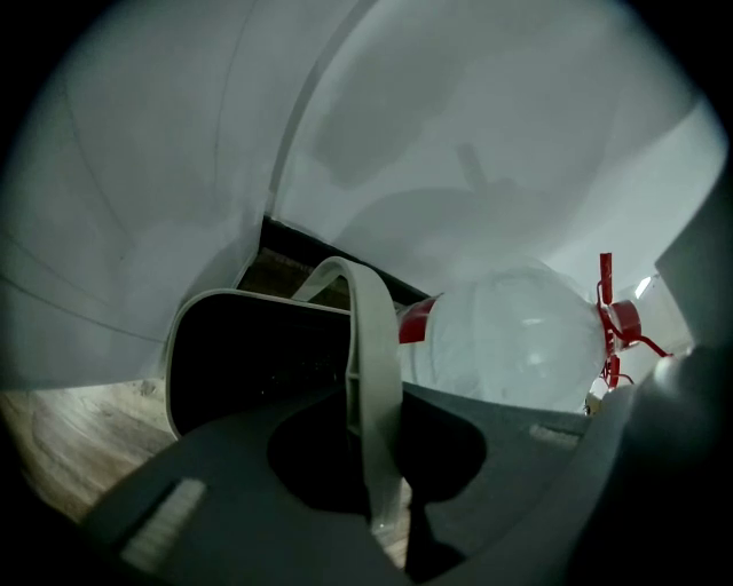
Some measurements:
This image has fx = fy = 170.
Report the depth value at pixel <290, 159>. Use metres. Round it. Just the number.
0.18
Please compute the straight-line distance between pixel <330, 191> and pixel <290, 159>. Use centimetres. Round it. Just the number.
7
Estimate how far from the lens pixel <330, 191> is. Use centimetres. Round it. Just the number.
23
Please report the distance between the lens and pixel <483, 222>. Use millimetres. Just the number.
241
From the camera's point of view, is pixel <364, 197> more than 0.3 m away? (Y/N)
N
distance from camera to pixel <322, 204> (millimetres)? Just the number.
248
